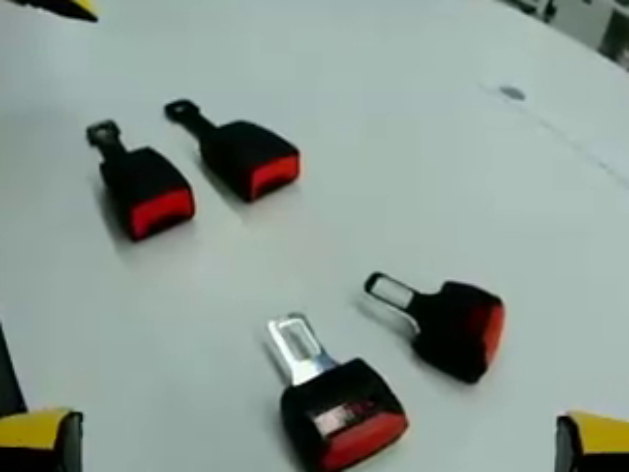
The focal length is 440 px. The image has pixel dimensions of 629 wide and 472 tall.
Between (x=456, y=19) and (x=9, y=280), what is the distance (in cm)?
87.0

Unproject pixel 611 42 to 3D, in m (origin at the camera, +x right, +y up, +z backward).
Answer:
(1.850, 1.152, -2.068)

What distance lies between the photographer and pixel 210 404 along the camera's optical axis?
0.215 m

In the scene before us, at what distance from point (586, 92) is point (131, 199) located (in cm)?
72.8

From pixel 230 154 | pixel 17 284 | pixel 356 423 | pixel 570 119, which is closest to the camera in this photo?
pixel 356 423

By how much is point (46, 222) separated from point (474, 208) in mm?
342

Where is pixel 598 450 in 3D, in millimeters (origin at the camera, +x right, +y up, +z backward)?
(67, -52, -79)

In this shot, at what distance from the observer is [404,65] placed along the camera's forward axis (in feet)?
1.826

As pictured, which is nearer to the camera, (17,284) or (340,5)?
(17,284)

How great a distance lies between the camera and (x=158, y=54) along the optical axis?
1.616 ft

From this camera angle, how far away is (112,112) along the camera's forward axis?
0.389m

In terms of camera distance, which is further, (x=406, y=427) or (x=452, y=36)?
(x=452, y=36)

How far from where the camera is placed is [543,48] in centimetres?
76.3

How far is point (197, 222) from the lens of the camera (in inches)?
11.97

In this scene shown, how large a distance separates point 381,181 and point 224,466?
25.6cm

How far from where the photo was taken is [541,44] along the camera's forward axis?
0.778m

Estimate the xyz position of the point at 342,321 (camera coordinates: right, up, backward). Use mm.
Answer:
(17, -52, -264)

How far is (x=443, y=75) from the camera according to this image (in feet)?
1.810

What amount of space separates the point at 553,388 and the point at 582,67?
76.7 centimetres

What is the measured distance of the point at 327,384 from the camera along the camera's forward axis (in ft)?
0.690

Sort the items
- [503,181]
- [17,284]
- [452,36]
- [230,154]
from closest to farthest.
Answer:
[17,284]
[230,154]
[503,181]
[452,36]

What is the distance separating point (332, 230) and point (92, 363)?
0.608 feet

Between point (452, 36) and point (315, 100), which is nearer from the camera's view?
point (315, 100)
